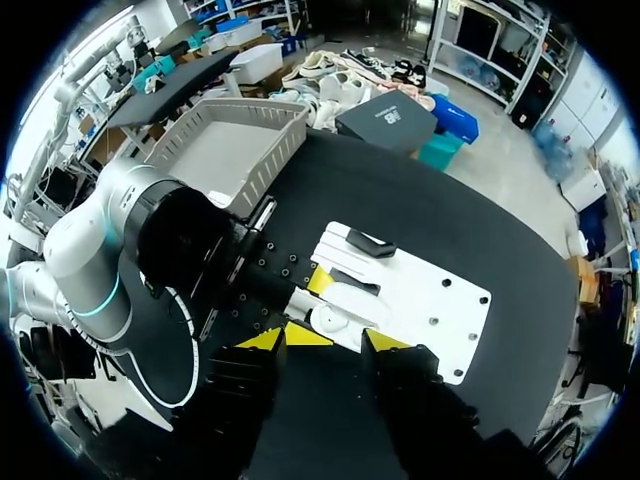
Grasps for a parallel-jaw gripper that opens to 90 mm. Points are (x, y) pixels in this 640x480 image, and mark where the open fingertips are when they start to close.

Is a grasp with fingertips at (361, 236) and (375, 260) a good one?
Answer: No

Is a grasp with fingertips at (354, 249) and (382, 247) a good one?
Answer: No

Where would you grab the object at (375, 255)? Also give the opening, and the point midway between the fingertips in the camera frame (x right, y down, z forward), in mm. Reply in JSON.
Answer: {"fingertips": [[362, 261], [374, 236]], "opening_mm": 41, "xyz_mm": [63, -4, 294]}

